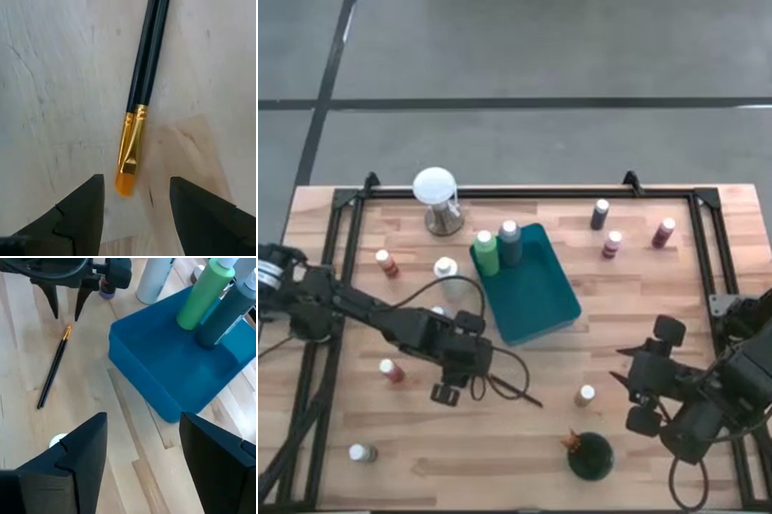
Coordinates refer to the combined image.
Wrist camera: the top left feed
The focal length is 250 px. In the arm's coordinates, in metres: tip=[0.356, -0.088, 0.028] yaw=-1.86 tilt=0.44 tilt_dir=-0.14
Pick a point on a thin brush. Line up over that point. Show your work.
Thin brush: at (143, 86)
Spot straight below the gripper: (137, 182)
Offset right in the picture ≈ 0.003 m
Offset up in the picture ≈ 0.047 m
Picture right, in the arm's axes = (cos(yaw), sin(yaw)) = (cos(-1.86), sin(-1.86)) = (-0.285, -0.958)
Picture up, in the arm's axes = (-sin(yaw), cos(yaw)) = (0.958, -0.285)
Move = offset right × picture right + offset up × picture up = 0.003 × (-0.285, -0.958) + 0.047 × (0.958, -0.285) = (0.044, -0.016) m
Goal = tip + move = (0.356, -0.088) + (0.044, -0.016) = (0.400, -0.104) m
Length of the move = √(0.044² + (-0.016)²) = 0.047 m
Lined up before the move (within 0.02 m)? 0.047 ≥ 0.02, so no
